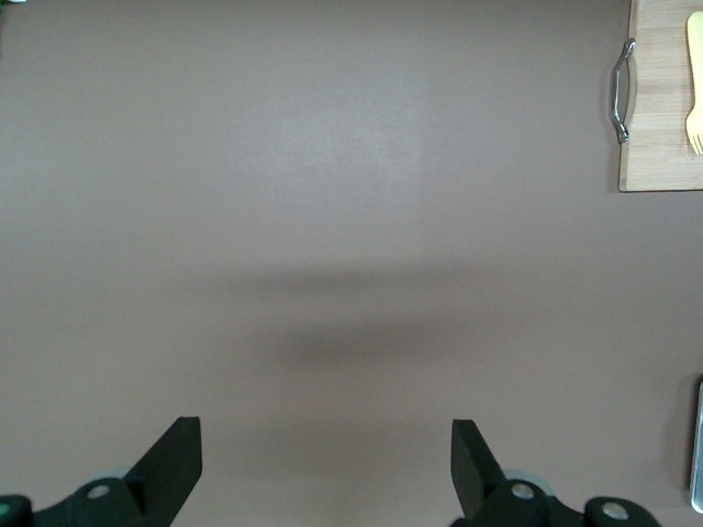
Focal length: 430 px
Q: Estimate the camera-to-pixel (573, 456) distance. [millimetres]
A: 596
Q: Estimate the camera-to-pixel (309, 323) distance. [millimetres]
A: 563
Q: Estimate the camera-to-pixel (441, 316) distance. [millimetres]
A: 561
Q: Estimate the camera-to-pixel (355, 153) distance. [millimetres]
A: 527
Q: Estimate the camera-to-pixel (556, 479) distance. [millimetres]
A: 601
